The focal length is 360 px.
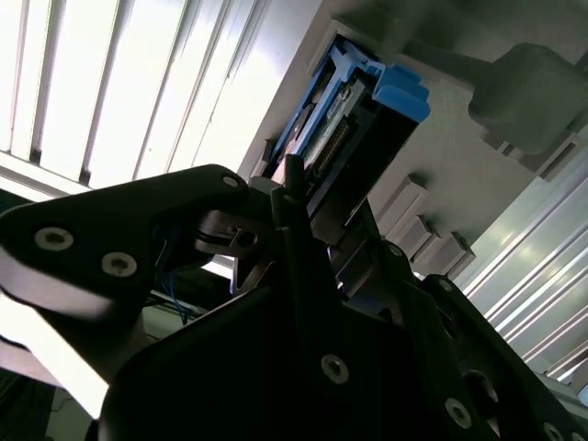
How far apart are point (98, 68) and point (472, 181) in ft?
0.951

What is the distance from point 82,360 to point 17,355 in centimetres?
2.6

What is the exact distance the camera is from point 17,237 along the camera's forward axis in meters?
0.065

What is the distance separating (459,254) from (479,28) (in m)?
0.164

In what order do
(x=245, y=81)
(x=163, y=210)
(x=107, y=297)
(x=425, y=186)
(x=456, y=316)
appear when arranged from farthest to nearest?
(x=425, y=186) > (x=245, y=81) > (x=456, y=316) > (x=163, y=210) > (x=107, y=297)

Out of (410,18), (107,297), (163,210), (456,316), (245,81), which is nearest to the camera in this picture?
(107,297)

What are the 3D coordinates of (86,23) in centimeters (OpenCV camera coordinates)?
(-13.7, -13.0, 23.9)

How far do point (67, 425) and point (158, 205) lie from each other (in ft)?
6.727

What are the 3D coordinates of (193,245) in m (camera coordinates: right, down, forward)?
(-0.030, 0.008, 0.110)

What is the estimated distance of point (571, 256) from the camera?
0.325m

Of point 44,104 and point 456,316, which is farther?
point 44,104

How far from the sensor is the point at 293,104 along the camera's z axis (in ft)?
0.844

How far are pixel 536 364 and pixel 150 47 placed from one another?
48.8 centimetres

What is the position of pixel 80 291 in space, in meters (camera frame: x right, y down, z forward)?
(-0.037, 0.013, 0.063)

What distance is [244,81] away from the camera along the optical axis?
256mm

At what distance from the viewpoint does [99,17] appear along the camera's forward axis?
0.779 feet

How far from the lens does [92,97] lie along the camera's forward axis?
26.4 cm

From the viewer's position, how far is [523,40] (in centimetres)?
23.4

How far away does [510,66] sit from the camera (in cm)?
12.0

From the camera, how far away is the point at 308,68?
0.244 meters

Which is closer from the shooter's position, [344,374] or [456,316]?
[344,374]

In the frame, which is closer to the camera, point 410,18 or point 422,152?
point 410,18

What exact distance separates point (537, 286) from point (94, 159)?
1.354 feet
